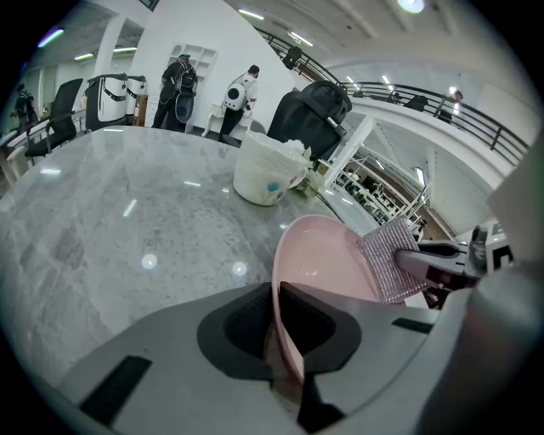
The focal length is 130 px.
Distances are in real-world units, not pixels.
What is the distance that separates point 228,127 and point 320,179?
2823mm

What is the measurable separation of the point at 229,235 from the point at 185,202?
0.230 feet

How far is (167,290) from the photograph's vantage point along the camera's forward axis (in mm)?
72

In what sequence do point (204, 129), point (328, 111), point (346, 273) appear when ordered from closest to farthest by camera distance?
point (346, 273), point (328, 111), point (204, 129)

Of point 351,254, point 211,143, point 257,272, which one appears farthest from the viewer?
point 211,143

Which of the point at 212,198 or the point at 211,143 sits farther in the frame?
the point at 211,143

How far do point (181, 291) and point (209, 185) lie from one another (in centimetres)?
15.0

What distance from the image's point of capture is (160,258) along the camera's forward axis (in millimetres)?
84

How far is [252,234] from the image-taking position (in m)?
0.153

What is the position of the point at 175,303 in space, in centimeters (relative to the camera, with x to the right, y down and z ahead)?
(-7.2, 6.1, 7.0)

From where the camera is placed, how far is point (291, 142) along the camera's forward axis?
0.991 ft

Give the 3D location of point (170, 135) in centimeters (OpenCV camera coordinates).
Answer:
(-27.0, -22.0, 24.3)

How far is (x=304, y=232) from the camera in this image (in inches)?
6.52

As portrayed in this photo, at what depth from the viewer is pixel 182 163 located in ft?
0.612

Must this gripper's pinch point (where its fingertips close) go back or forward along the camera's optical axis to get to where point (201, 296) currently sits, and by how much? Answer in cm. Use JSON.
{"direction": "back", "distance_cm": 2.7}

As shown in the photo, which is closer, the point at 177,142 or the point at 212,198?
the point at 212,198

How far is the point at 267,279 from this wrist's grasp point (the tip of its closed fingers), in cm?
2.0

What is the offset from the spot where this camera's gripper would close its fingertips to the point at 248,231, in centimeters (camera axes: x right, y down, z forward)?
(-3.9, -3.9, 4.3)

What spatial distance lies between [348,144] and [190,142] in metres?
3.614

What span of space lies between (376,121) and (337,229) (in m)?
3.916

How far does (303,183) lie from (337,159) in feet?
11.245

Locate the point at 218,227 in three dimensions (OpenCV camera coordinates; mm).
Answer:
(-62, 8, 137)

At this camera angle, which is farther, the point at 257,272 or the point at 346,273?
the point at 346,273

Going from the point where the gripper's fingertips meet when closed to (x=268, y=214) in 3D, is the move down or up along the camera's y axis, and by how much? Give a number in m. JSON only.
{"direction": "up", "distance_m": 0.062}

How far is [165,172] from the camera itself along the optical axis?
15.3 centimetres

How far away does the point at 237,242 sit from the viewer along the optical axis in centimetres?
13.5

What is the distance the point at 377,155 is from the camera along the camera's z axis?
2.470 m
